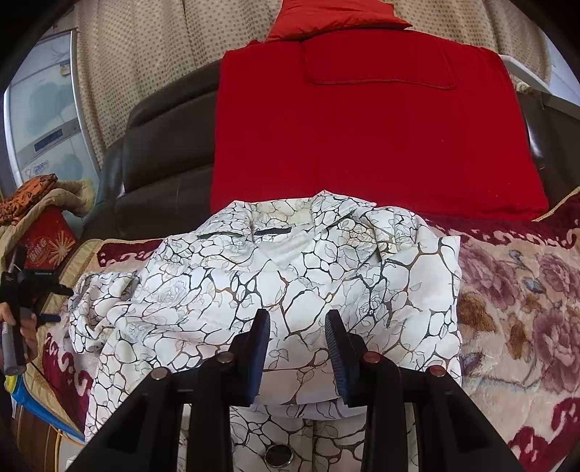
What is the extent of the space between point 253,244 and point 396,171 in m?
0.33

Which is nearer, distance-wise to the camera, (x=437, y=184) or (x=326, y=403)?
(x=326, y=403)

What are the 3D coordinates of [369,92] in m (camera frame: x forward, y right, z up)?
(0.389, 0.175, 0.358)

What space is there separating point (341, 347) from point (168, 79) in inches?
38.55

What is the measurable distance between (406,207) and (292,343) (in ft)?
1.18

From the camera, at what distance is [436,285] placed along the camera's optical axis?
0.543 ft

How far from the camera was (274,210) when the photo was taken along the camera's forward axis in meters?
0.42

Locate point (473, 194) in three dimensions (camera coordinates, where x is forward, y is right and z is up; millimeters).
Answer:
(368, 409, 129)

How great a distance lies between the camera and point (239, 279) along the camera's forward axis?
0.870 feet

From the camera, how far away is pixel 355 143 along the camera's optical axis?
1.375ft

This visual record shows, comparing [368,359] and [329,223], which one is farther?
[329,223]

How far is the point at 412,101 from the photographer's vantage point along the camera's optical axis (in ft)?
1.20

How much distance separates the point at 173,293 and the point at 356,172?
39.8 centimetres

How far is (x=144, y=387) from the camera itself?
0.05 meters

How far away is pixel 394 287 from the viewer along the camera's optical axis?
0.20 m

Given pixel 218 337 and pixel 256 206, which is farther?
pixel 256 206

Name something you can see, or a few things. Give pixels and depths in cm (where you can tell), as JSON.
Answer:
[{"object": "flowered blanket", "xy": [515, 291]}, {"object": "red box", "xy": [47, 243]}, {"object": "metal snap", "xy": [278, 455]}, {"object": "white jacket", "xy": [290, 276], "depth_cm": 26.4}, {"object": "large red cushion", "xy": [363, 123], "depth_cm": 40.7}]

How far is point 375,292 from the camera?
214mm
